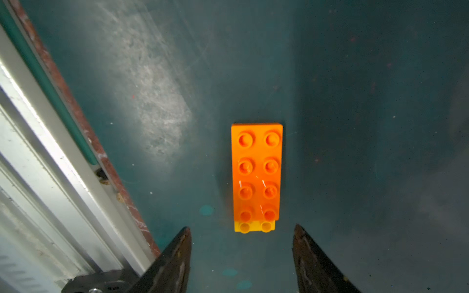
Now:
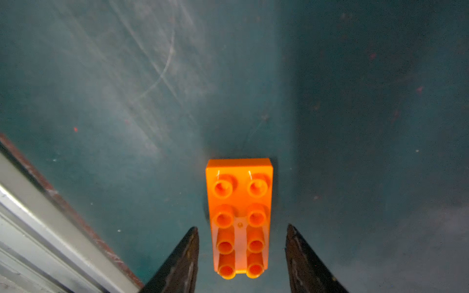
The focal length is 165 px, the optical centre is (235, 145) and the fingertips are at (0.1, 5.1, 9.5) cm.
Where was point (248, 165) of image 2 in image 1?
[263, 124]
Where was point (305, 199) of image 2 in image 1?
[308, 161]
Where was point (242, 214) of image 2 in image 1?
[258, 167]
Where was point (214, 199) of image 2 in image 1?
[237, 150]
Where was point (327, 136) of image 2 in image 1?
[323, 103]
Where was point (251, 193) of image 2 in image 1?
[266, 144]
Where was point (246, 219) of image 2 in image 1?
[262, 170]
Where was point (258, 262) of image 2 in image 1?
[272, 206]
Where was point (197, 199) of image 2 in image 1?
[219, 162]
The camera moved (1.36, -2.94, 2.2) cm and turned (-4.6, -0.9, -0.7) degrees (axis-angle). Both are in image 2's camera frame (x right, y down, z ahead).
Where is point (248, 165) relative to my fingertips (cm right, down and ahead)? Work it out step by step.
Match in image 1: (263, 124)
Lens distortion: small
Without the rotation = (263, 124) rotated by (4.6, 0.9, 0.7) degrees = (266, 111)
Disparity in y = 111 - 165 = -54 px
Pixels from centre = 111 - 145 = -34 px
Depth = (focal length × move down - pixels from centre × move ahead) / disparity = (165 × (-2.94) - (-34) × 2.2) / (-54) = (-485.1 - (-74.8)) / (-54) = -410.3 / (-54) = 7.6 cm
Right of the camera = (x - centre x) × depth / focal length = (248 - 235) × 7.6 / 165 = 0.6 cm
Down from the camera = (y - centre y) × depth / focal length = (165 - 145) × 7.6 / 165 = 0.9 cm
From the fingertips = (right, down, depth) - fingertips = (0.6, 0.9, 7.6) - (0.1, 5.1, 9.5) = (0.5, -4.2, -1.9) cm
Between the fingers? no
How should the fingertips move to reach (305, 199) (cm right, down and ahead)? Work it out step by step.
Match in image 1: (308, 161)
Lens distortion: small
Without the rotation = (308, 161) rotated by (4.6, 0.9, 0.7) degrees = (311, 149)
Disparity in y = 149 - 199 = -50 px
Pixels from centre = 149 - 145 = 4 px
Depth = (focal length × move down - pixels from centre × move ahead) / disparity = (165 × (-2.94) - 4 × 2.2) / (-50) = (-485.1 - 8.8) / (-50) = -493.9 / (-50) = 9.9 cm
Right of the camera = (x - centre x) × depth / focal length = (305 - 235) × 9.9 / 165 = 4.2 cm
Down from the camera = (y - centre y) × depth / focal length = (199 - 145) × 9.9 / 165 = 3.2 cm
From the fingertips = (right, down, depth) - fingertips = (4.2, 3.2, 9.9) - (0.1, 5.1, 9.5) = (4.1, -1.9, 0.4) cm
Between the fingers? maybe
